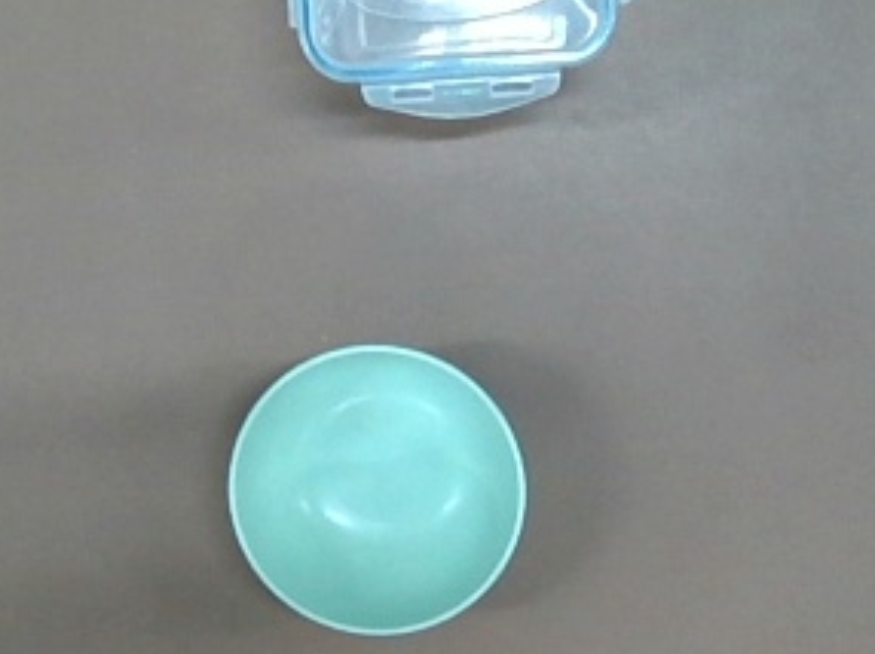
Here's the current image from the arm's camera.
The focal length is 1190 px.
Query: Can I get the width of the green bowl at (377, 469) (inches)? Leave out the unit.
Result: 5.4
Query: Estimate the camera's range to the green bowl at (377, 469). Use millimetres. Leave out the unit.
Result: 574
